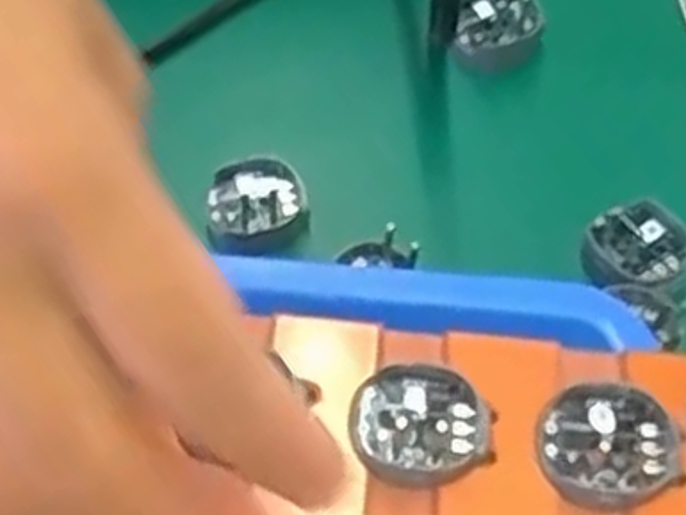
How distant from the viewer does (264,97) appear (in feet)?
1.252

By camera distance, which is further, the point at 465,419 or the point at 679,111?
the point at 679,111

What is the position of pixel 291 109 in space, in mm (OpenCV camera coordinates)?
(-17, -47, 382)

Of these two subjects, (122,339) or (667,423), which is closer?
(122,339)

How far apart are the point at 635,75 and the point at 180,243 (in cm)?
29.4

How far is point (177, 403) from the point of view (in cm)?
17.8

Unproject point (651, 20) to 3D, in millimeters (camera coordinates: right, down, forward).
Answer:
(110, -85, 434)

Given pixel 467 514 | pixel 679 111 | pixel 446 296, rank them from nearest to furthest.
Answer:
pixel 467 514 → pixel 446 296 → pixel 679 111

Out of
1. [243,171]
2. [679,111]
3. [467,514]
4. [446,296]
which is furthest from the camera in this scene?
[679,111]

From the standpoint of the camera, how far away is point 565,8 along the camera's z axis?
439mm

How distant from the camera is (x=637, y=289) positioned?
1.079ft

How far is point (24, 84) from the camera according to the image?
6.73 inches

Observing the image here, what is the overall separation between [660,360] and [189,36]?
186 mm

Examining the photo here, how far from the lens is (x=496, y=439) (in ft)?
0.869

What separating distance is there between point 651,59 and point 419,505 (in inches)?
9.10

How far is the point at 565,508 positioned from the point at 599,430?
0.019 m

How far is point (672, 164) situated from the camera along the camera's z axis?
0.426m

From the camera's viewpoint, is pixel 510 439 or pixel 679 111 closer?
pixel 510 439

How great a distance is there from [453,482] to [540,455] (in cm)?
1.9

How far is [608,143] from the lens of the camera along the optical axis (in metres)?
0.436

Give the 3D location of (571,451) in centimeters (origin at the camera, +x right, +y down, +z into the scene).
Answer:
(4.8, 4.1, 26.1)

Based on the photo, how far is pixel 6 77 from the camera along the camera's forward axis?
17.1 centimetres

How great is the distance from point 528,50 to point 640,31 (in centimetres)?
8.0
